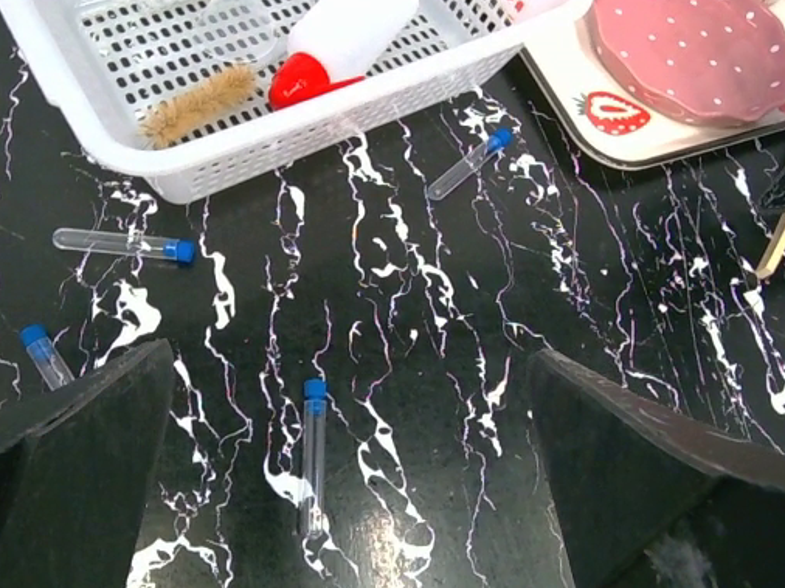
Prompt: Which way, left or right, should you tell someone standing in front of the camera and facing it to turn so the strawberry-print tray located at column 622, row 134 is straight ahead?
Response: left

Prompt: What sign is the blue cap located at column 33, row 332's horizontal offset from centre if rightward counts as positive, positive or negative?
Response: negative

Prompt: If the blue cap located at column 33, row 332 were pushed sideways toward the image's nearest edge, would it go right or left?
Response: left

